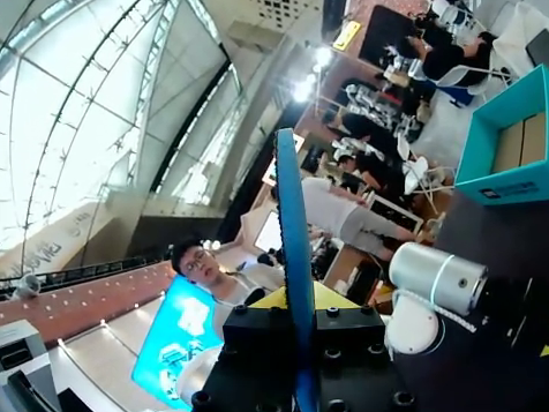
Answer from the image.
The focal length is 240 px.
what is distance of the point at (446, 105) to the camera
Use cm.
The depth is 286.0 cm.

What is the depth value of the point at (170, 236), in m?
Estimated at 6.065 m.

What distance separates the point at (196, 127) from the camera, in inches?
It's about 219.4 in away.

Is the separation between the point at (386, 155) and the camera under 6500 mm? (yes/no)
Yes.

